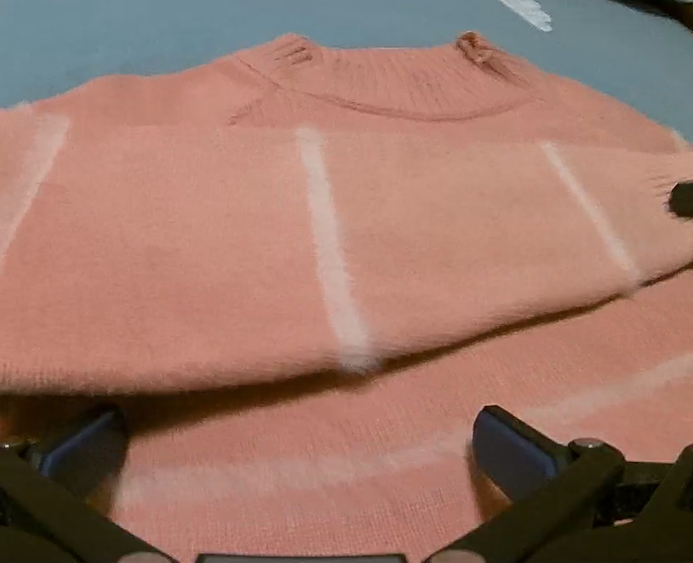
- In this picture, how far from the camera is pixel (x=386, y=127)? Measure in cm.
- Pixel (x=386, y=127) sits about 27 cm away.
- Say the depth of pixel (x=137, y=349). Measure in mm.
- About 143 mm.
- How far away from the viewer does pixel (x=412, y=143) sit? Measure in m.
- 0.25 m.
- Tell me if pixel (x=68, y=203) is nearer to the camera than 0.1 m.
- no
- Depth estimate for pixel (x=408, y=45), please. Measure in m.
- I'd say 0.36 m.
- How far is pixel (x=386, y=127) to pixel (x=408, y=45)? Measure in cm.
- About 13 cm, straight-line.
